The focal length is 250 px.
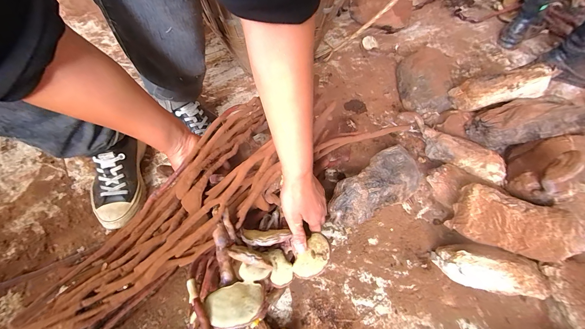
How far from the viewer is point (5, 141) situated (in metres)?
0.562

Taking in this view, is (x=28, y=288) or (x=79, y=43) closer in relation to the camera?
(x=79, y=43)

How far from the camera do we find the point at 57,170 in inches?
20.99

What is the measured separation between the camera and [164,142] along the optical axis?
0.375 meters

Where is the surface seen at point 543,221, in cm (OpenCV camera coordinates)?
(39.1, 8.9, 38.5)

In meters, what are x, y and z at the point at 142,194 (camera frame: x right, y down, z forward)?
(-0.302, 0.060, 0.495)

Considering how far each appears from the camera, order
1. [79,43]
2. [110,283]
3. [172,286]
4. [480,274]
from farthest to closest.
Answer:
[172,286], [480,274], [110,283], [79,43]

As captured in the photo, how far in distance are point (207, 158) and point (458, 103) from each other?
1.908 feet

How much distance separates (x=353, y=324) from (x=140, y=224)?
15.42 inches

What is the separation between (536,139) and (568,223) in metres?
0.202

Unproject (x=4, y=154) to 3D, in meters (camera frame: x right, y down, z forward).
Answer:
(-0.642, -0.023, 0.550)

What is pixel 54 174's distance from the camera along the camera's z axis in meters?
0.528

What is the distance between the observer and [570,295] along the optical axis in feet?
1.304

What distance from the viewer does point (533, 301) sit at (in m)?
0.439

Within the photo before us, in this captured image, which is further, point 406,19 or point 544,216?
point 406,19

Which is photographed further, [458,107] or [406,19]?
[406,19]

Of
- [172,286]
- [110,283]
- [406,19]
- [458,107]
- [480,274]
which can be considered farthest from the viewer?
[406,19]

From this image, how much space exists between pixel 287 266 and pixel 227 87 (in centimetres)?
52.9

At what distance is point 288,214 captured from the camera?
353 millimetres

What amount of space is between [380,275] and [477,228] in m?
0.182

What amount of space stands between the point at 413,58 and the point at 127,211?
76.9 cm

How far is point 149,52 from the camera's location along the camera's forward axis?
0.385 meters

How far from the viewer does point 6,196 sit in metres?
0.498
